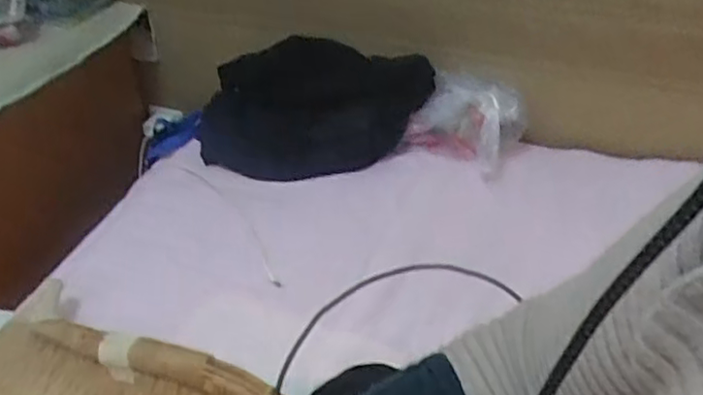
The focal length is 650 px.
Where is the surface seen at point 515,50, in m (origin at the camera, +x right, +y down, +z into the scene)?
(0.289, -0.258, 1.146)

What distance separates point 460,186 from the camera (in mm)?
1027

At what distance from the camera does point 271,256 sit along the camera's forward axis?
2.915 feet

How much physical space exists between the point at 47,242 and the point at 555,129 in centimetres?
88.6

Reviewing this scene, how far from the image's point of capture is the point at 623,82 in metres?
1.099

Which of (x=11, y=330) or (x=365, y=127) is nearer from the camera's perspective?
(x=11, y=330)

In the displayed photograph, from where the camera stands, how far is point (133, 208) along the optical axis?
0.939m

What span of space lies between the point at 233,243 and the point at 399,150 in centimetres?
32.8

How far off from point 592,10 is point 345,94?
1.313 ft

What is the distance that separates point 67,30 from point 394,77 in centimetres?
55.6

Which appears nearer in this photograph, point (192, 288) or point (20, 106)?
point (192, 288)

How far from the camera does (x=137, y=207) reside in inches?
37.12

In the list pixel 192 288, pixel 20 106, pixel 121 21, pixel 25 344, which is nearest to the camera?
pixel 25 344

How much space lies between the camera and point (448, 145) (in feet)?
3.520

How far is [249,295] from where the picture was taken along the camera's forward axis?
0.861 meters

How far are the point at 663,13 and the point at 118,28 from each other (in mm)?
923

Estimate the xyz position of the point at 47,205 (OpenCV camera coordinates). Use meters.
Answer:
(-0.516, 0.013, 1.098)

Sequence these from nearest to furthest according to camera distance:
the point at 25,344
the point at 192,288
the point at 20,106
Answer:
the point at 25,344, the point at 192,288, the point at 20,106

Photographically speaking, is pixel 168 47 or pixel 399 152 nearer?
pixel 399 152

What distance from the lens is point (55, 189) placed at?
3.643 ft

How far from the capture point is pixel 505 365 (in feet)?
1.272

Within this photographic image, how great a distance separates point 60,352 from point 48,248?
0.458 meters

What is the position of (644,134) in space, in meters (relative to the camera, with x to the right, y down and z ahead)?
(0.504, -0.109, 1.120)
